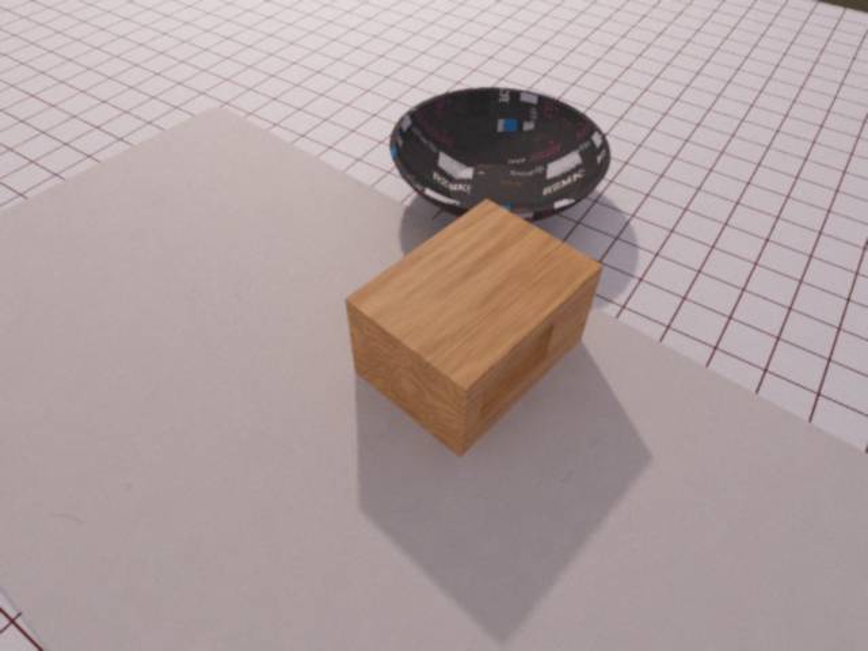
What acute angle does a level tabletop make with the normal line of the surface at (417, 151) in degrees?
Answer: 44
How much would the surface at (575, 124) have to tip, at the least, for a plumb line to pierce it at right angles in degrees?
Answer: 62
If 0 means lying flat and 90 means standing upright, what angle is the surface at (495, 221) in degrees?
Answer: 0
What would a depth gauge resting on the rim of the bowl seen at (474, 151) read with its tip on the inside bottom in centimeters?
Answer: 3.4
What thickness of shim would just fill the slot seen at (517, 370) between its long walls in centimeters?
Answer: 2.4
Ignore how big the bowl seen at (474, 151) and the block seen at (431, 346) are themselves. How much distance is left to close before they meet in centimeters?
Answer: 0.8
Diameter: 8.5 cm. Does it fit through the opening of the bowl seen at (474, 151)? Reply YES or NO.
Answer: YES
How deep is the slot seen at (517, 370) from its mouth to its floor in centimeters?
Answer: 0.5
